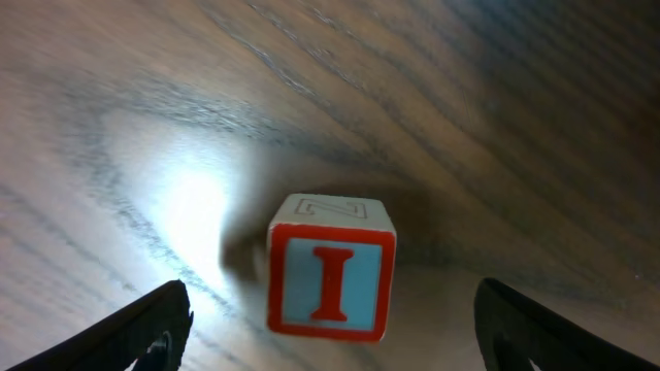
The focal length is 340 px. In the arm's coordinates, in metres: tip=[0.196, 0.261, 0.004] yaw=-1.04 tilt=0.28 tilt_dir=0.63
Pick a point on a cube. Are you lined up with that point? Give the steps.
Cube: at (331, 231)
Spot straight below the gripper: (326, 306)
Offset right in the picture ~ 0.002 m
Offset up in the picture ~ 0.025 m
Picture right, in the arm's axes = (cos(yaw), sin(yaw)) = (cos(-1.04), sin(-1.04)) = (0.506, -0.862)
Picture up, in the arm's axes = (-sin(yaw), cos(yaw)) = (0.862, 0.506)
Move = offset right * picture right + offset up * picture up = 0.002 * (0.506, -0.862) + 0.025 * (0.862, 0.506) = (0.023, 0.011) m
New position = tip + move = (0.196, 0.261) + (0.023, 0.011) = (0.219, 0.272) m
Distance to move = sqrt(0.023**2 + 0.011**2) = 0.025 m
Lined up (within 0.02 m)? 0.025 >= 0.02, so no
